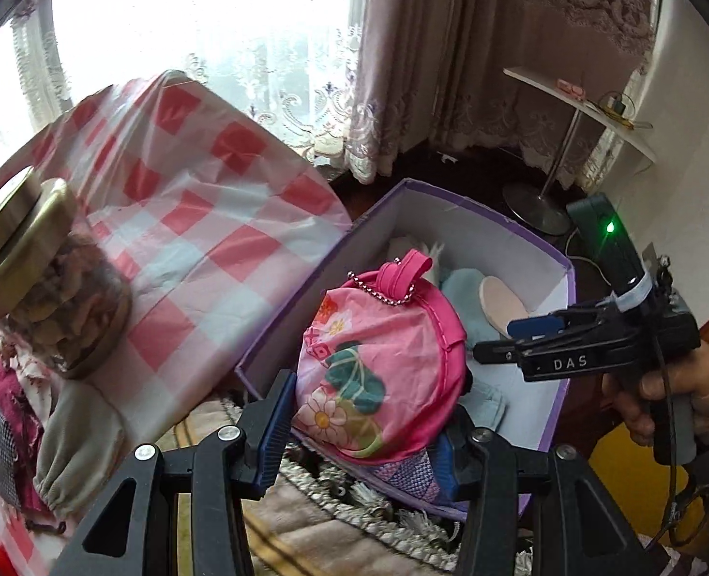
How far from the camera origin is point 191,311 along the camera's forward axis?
0.771ft

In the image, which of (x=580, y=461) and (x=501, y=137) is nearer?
(x=580, y=461)

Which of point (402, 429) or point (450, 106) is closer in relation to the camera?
point (402, 429)

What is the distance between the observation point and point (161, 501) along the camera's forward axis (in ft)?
0.159

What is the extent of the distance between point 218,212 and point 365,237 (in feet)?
0.548

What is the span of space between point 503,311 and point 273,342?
28.0 cm

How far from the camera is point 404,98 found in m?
1.072

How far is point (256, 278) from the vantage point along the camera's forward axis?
26.1 centimetres

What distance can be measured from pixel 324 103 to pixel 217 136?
914 millimetres

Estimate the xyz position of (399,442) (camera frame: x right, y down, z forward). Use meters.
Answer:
(0.013, 0.044, 0.077)

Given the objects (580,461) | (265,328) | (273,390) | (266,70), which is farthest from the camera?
(266,70)

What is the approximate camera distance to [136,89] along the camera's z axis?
287 mm

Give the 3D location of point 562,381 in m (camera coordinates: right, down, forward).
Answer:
(0.190, 0.084, 0.214)

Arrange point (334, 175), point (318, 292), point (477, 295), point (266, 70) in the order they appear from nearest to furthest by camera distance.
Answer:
point (318, 292) → point (477, 295) → point (266, 70) → point (334, 175)

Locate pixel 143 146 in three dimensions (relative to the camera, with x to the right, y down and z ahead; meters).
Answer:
(-0.275, -0.188, 0.286)

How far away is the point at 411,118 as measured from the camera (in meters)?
1.233

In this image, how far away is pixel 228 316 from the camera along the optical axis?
0.237 m

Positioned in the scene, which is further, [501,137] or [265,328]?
[501,137]

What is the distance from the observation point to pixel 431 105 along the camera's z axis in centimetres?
131.4

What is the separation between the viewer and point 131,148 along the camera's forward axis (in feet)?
0.939

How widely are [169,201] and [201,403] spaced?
258 mm

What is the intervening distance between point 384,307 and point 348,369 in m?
0.025

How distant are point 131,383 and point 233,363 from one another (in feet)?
0.320
